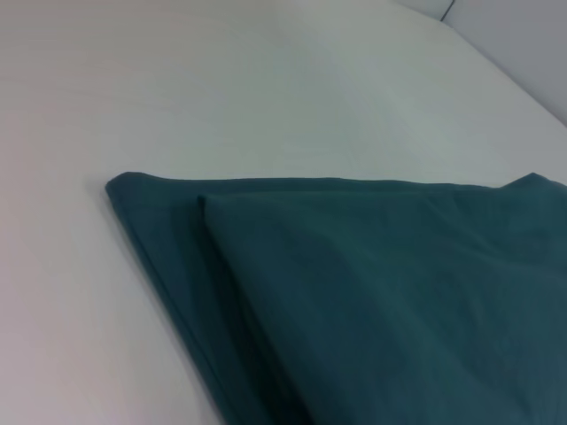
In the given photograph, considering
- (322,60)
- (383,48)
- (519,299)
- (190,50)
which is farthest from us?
(383,48)

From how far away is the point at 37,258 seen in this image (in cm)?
24.3

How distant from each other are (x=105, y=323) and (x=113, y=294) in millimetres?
17

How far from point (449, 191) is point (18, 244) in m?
0.379

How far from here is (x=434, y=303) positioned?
35.1 centimetres

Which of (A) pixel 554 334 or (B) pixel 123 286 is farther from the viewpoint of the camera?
(A) pixel 554 334

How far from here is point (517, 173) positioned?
633 millimetres

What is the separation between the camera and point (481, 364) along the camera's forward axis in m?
0.324

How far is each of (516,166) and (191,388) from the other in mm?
551

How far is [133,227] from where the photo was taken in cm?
28.1

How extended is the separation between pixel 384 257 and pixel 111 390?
0.211 meters

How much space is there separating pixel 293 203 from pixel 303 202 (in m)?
0.010

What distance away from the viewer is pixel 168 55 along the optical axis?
0.456 meters

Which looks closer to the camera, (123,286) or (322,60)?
(123,286)

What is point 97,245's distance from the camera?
0.869ft

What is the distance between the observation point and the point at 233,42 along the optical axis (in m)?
0.546

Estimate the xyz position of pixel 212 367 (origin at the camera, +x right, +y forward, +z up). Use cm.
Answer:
(-2.9, 24.3, -6.8)

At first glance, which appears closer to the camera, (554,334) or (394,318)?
(394,318)

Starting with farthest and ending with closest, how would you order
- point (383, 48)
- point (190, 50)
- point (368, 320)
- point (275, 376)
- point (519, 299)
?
1. point (383, 48)
2. point (190, 50)
3. point (519, 299)
4. point (368, 320)
5. point (275, 376)

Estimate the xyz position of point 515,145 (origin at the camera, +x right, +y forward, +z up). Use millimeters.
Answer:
(314, 719, 93)

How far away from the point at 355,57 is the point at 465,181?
24.5cm

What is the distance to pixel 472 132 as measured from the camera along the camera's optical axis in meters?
0.679

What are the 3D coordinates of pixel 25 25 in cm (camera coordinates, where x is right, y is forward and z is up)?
(-17.9, 38.8, 13.6)
